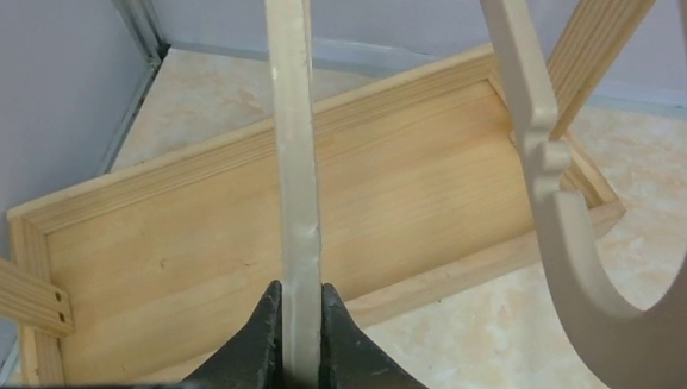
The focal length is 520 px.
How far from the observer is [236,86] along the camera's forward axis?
649mm

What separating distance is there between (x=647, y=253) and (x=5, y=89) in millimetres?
648

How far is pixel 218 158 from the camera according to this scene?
0.555 metres

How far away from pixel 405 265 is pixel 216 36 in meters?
0.404

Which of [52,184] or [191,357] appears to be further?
[52,184]

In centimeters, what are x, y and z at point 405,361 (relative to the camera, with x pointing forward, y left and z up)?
(47.6, -5.7, -15.6)

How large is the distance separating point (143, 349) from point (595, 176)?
466 millimetres

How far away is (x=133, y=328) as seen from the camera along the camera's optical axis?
1.612ft

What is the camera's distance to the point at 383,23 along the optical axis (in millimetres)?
632

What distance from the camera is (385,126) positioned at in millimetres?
603

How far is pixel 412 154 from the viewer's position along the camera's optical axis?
1.913ft

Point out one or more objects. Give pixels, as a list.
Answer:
- beige hanger (291, 123)

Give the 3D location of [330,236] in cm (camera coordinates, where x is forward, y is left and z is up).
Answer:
(53.6, 1.5, -4.4)

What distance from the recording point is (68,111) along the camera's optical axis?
0.575 metres

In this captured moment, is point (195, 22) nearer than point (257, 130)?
No

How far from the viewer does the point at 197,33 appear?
69.4 centimetres

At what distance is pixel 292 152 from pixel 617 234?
524 millimetres

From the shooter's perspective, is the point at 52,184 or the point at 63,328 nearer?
the point at 63,328
